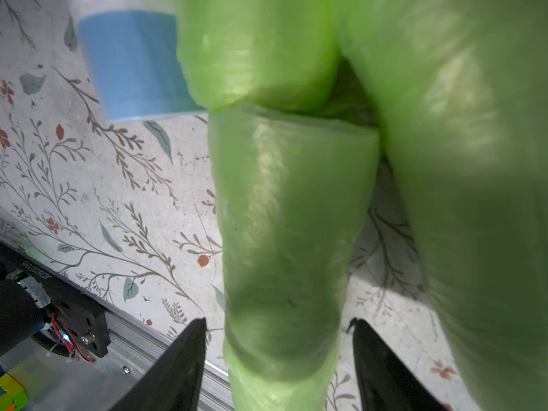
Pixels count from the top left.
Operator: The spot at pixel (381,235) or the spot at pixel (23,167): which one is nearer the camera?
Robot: The spot at pixel (381,235) is closer to the camera.
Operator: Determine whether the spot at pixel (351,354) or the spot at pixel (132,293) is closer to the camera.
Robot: The spot at pixel (351,354) is closest.
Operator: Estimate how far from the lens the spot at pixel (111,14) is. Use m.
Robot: Maybe 0.067 meters.
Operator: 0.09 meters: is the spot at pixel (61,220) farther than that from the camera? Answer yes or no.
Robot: yes
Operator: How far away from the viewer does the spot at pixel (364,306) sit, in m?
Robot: The depth is 0.118 meters.
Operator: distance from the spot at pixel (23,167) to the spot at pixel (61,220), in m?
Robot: My estimate is 0.050 meters.
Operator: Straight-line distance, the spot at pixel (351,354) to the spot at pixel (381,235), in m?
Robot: Just about 0.074 meters.
